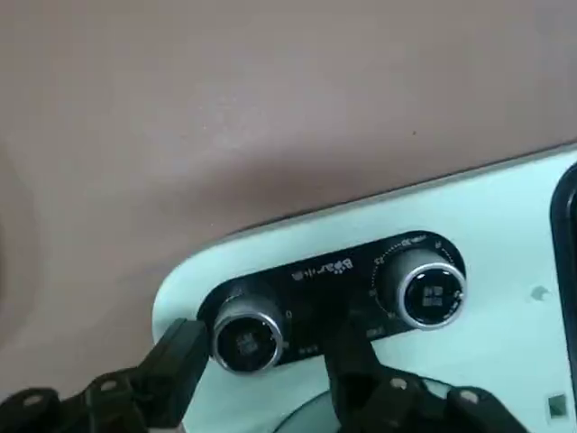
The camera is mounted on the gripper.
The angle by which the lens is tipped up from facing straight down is 9°.
